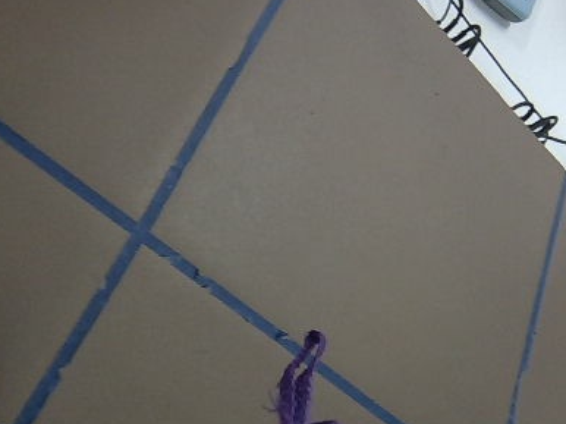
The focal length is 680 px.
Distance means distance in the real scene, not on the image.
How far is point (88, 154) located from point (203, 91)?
109mm

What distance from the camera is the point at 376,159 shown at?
615 mm

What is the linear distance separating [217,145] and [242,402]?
188mm

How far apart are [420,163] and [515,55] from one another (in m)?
0.452

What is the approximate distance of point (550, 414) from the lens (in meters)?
0.679

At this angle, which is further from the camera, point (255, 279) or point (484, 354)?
point (484, 354)

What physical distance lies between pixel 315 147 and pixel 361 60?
11.4cm

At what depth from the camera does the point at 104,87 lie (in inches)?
18.40

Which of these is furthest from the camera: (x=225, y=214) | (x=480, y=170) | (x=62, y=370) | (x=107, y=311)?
(x=480, y=170)

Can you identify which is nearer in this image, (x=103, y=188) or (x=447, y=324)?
(x=103, y=188)

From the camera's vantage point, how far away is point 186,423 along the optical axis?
0.440 m

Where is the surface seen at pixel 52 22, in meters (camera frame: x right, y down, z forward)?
(-0.151, -0.124, 0.455)

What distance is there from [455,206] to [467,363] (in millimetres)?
152

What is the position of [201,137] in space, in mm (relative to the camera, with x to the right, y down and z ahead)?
(-60, -55, 505)

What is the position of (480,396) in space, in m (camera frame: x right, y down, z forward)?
(0.182, 0.171, 0.622)

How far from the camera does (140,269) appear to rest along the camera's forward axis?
1.472 ft

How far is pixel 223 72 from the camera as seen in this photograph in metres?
0.533

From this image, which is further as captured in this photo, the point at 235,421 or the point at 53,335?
the point at 235,421

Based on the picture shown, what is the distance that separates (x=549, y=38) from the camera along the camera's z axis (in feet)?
3.555

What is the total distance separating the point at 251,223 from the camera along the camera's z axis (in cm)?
51.3

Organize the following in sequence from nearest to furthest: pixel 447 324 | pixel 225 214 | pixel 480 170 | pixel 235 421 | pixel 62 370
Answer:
pixel 62 370 → pixel 235 421 → pixel 225 214 → pixel 447 324 → pixel 480 170

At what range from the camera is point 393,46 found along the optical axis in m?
0.668

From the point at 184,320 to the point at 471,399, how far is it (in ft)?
0.986
